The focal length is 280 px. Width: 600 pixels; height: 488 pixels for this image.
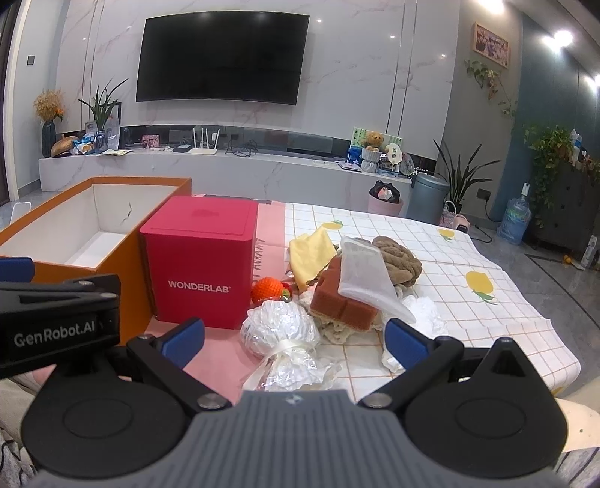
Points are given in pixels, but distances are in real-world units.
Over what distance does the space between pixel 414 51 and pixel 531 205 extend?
172.8cm

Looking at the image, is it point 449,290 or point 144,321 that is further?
point 449,290

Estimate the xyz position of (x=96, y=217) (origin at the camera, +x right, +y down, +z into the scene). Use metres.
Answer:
(-0.381, -0.066, 0.443)

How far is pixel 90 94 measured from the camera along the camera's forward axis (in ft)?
5.180

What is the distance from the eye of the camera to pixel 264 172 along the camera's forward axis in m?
1.759

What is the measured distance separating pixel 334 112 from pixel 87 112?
2.025 meters

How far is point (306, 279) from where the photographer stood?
15.19 inches

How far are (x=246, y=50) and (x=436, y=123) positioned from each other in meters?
1.485

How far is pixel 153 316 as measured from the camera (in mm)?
309

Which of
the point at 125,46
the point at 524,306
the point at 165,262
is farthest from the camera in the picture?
the point at 125,46

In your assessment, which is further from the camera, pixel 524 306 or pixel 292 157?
pixel 292 157

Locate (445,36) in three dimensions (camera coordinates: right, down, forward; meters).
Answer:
(1.162, -1.664, 1.449)

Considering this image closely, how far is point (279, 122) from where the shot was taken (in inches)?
72.23

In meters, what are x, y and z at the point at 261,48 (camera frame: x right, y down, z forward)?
(-0.215, -1.331, 1.492)

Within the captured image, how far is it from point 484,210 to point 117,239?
8.857 ft

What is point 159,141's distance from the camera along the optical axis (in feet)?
6.111

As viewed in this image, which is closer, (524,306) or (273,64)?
(524,306)

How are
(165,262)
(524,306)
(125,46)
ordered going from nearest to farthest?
(165,262)
(524,306)
(125,46)

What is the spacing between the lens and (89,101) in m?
1.603

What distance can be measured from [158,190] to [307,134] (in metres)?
1.646

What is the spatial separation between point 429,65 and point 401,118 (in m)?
0.514

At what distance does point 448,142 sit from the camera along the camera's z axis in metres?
1.878

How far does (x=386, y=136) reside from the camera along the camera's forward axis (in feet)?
6.089
